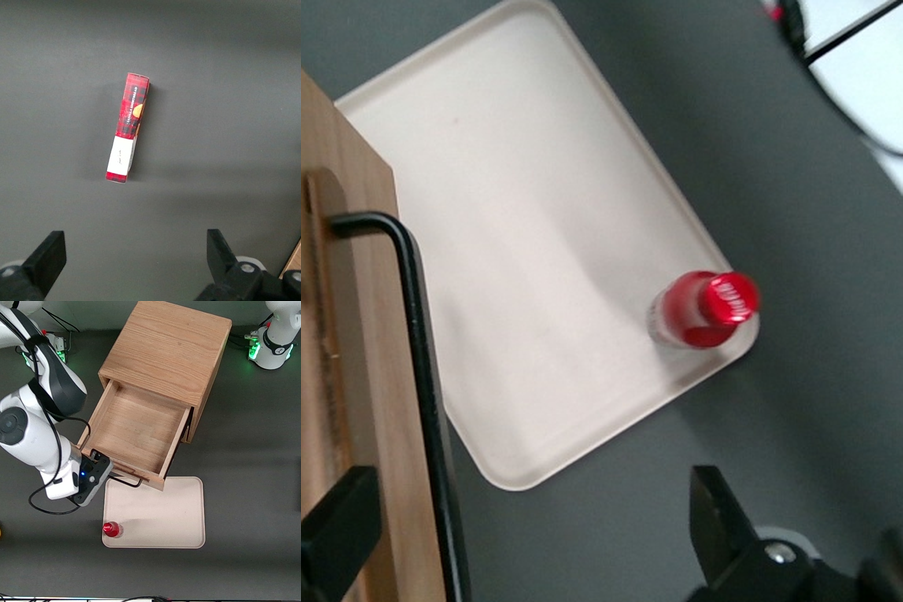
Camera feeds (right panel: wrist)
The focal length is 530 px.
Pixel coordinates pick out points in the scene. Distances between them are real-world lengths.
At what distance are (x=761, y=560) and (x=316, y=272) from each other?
15.9 cm

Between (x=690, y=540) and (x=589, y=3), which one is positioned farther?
(x=589, y=3)

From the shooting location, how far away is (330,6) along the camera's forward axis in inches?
18.71

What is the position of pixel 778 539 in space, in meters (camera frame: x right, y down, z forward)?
(0.033, 0.045, 0.101)

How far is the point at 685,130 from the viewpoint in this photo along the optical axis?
18.87 inches

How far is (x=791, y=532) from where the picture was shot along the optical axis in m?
0.455

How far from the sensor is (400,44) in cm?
47.5

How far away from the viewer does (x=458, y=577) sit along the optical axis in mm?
171

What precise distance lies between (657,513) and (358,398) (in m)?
0.335

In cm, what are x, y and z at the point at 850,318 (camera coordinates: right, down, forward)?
(21.4, 1.5, 47.2)

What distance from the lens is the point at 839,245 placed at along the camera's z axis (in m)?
0.476

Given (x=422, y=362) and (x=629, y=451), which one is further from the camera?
(x=629, y=451)

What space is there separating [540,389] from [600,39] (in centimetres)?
32.3

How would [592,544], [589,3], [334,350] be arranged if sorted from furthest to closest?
[589,3], [592,544], [334,350]

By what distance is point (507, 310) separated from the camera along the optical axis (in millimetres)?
462

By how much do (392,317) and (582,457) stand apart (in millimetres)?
270

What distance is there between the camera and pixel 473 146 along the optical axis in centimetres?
47.1

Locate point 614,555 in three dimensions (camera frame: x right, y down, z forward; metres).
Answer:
(0.010, 0.215, 0.449)

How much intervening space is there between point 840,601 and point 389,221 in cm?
17.1

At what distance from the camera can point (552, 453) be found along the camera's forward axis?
45.4 cm

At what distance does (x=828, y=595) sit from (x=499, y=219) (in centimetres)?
41.4

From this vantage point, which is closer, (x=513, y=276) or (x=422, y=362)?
(x=422, y=362)

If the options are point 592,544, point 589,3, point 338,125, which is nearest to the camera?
point 338,125
